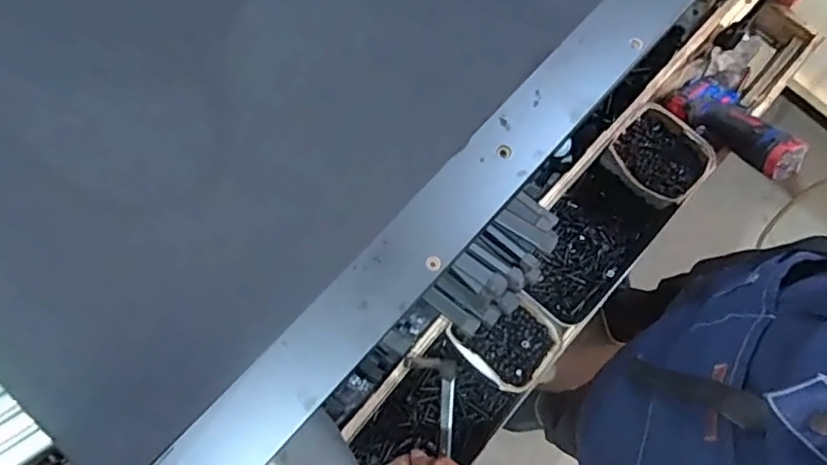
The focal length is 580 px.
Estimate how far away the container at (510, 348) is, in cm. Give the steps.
Opposite edges: (454, 325), (522, 392)
True size ≈ 11.9 cm
Size in pixels = sqrt((522 - 454)^2 + (392 - 325)^2) = 95 px
Distance = focal length * true size / size in pixels = 580 * 11.9 / 95 = 72.7 cm
